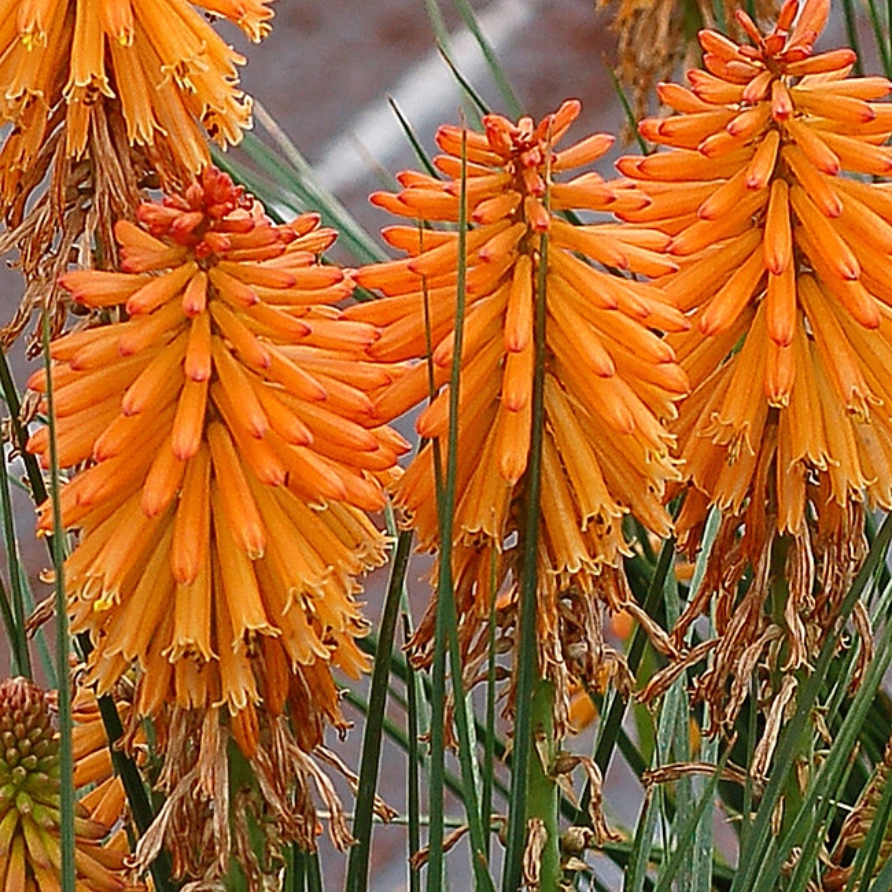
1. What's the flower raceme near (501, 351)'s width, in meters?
That'd be about 0.068 meters.
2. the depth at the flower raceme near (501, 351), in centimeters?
Roughly 58.7 centimeters.
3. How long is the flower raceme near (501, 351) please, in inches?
I make the flower raceme near (501, 351) about 4.3 inches.
